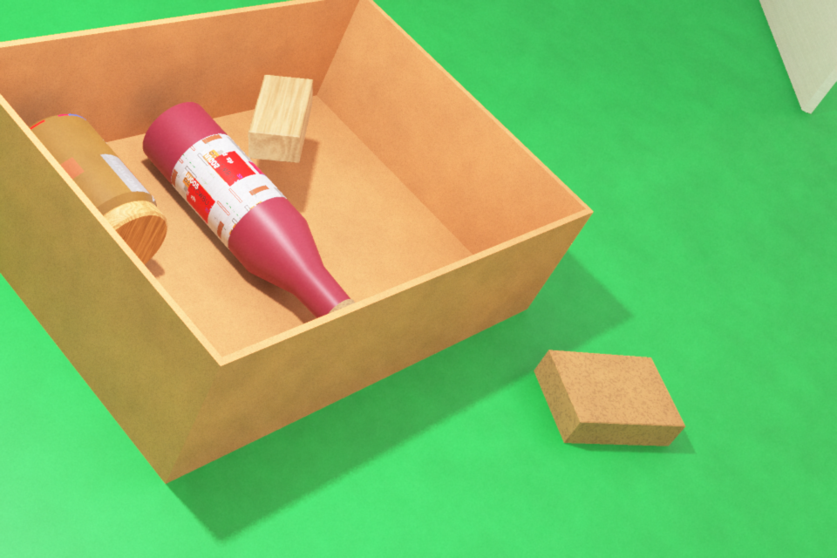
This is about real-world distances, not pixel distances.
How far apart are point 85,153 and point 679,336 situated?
1.878ft

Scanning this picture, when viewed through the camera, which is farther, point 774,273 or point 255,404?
point 774,273

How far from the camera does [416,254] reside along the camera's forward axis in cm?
106.1

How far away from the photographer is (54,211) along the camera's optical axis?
2.593ft

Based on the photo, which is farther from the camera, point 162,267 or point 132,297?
point 162,267

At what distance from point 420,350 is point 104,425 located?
26.0 cm

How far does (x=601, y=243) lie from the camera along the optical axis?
1.197 meters

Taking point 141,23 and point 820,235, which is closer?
point 141,23

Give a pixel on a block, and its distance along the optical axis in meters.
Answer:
[281,119], 0.977 meters

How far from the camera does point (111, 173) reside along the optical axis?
86.0 cm

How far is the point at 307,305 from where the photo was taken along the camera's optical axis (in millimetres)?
921

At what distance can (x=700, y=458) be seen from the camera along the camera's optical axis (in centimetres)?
103.0

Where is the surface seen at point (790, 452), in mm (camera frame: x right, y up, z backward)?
(331, -155, -1086)

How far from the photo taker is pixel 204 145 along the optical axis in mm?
953

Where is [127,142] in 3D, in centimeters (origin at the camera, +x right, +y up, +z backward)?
(-24.0, 11.3, -100.7)

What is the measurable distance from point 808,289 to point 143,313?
799 millimetres

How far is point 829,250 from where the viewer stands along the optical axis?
1378 mm

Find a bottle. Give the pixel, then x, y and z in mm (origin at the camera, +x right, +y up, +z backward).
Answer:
(241, 206), at (-134, 55, -929)

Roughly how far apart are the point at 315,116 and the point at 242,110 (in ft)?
0.247
